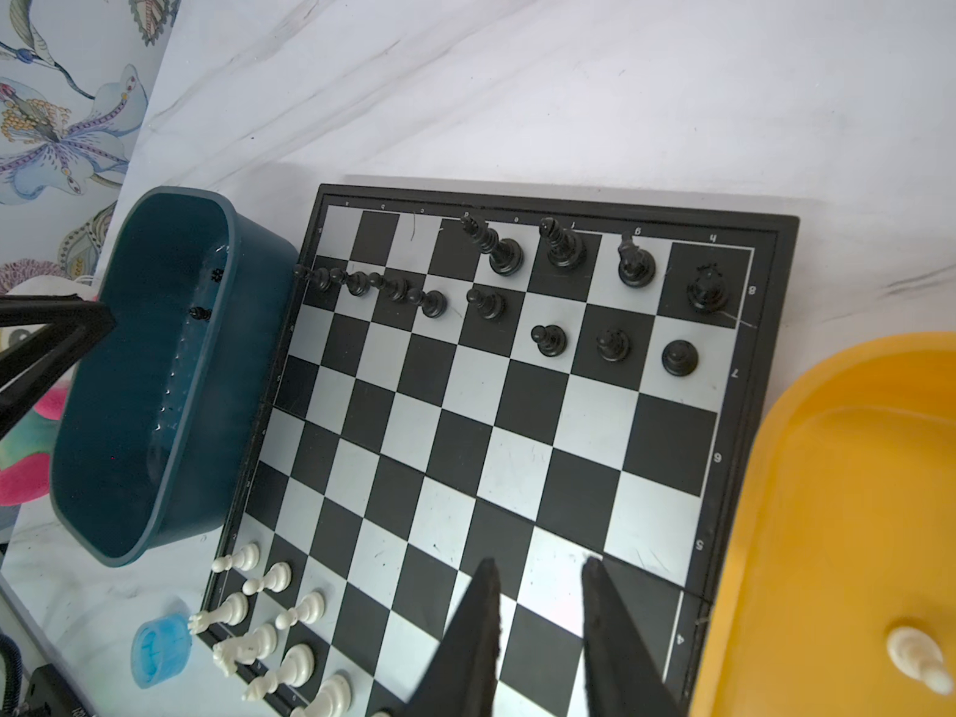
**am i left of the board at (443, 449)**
No.

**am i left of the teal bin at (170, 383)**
No.

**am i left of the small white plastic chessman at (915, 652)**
Yes.

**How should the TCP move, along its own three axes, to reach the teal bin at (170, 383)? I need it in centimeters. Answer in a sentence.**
Using the gripper's own axes, the move from the fingertips to the teal bin at (170, 383) is 33.1cm to the left, 11.0cm down and 26.3cm forward.

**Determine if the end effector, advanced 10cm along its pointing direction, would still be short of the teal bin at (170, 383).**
Yes.

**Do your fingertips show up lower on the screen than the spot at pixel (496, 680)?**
No.

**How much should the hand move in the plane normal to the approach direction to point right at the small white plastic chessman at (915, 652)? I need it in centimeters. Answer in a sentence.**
Aligning the claw with the small white plastic chessman at (915, 652) in gripper coordinates takes 14.0cm to the right and 7.3cm down.

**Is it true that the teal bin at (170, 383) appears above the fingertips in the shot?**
Yes.

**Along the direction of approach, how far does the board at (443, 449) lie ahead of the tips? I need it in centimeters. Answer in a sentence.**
The forward distance from the fingertips along the tool axis to the board at (443, 449) is 12.2cm.

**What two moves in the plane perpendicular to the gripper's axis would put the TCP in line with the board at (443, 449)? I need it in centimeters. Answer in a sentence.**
To center the board at (443, 449) on the tool axis, the gripper moves 5.0cm to the left and 6.6cm down.

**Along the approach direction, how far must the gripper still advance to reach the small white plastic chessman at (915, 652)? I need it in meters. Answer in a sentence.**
The remaining forward travel before the fingers are even with the small white plastic chessman at (915, 652) is 0.023m.

